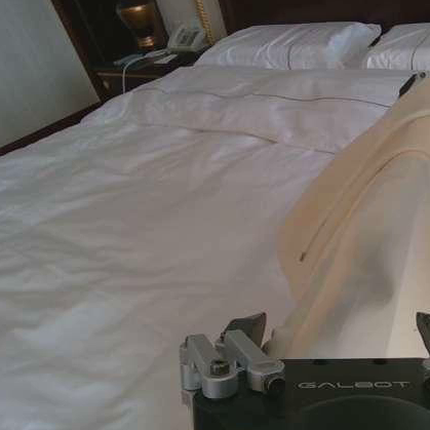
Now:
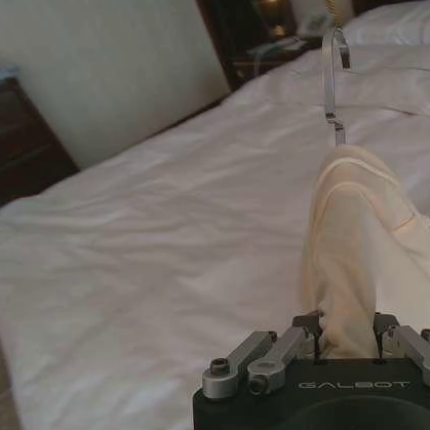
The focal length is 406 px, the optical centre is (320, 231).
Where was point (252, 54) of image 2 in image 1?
[120, 65]
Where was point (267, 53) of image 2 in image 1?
[136, 65]
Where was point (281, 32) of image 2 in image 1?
[151, 44]
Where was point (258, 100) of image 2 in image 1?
[122, 119]
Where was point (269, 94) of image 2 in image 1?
[134, 114]
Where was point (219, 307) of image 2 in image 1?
[61, 360]
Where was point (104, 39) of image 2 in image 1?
out of view
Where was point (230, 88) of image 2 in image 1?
[99, 100]
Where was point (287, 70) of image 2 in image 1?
[154, 88]
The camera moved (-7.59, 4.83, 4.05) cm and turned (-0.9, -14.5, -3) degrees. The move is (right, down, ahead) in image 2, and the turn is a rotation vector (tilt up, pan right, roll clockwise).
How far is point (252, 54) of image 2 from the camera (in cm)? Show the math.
Match in image 1: (120, 65)
Lens distortion: small
Without the rotation = (120, 65) rotated by (0.9, 14.5, 3) degrees = (243, 65)
Shift in y = 65 - 54 = 11 px
Pixels from centre = 65 - 231 = -166 px
Depth = (focal length * move down - pixels from centre * move ahead) / shift = (406 * 4.83 - (-166) * 4.05) / 11 = (1960.98 - (-672.3)) / 11 = 2633.28 / 11 = 239.4 cm
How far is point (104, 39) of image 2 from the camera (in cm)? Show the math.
Match in image 1: out of view, so can't triangulate
Estimated depth: about 303.3 cm
